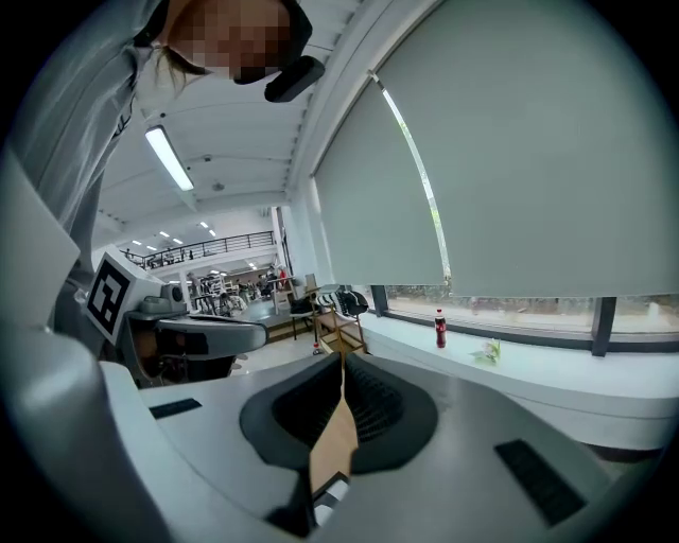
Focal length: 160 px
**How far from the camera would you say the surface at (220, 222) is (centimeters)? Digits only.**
518

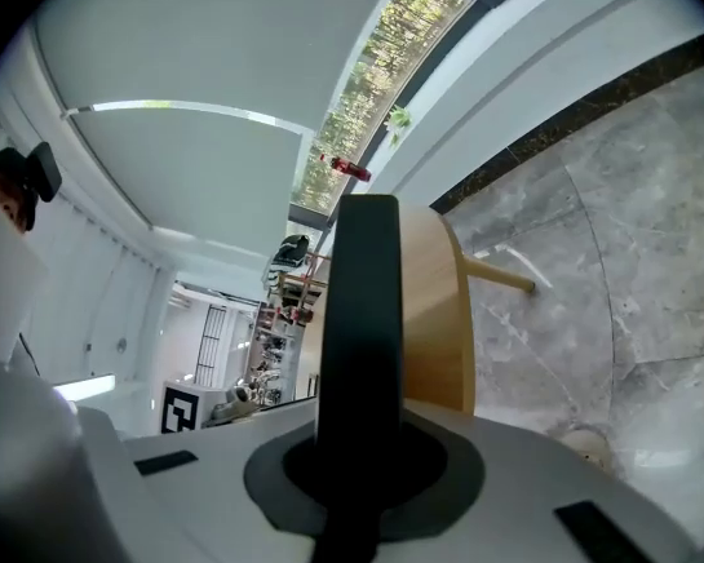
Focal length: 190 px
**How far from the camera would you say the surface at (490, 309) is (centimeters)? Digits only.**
54

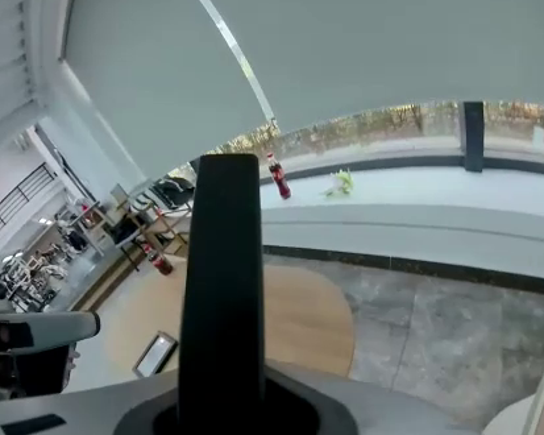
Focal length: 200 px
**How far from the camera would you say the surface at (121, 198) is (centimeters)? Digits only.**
239

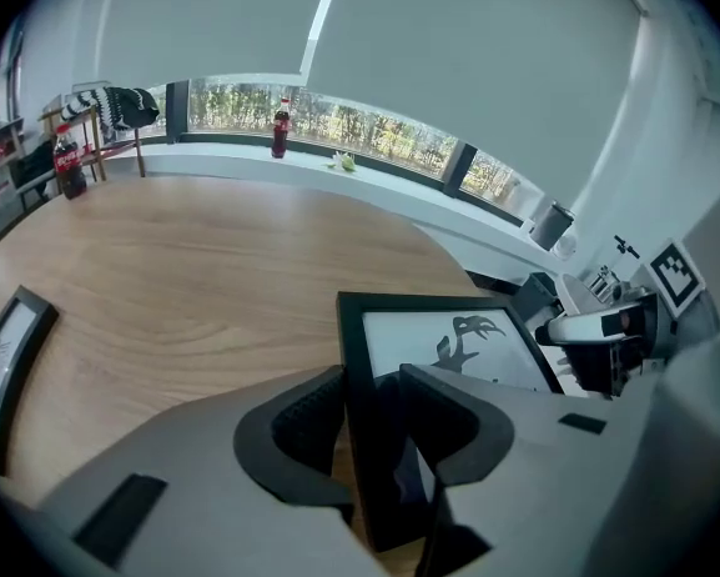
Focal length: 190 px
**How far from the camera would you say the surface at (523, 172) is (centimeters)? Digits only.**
73

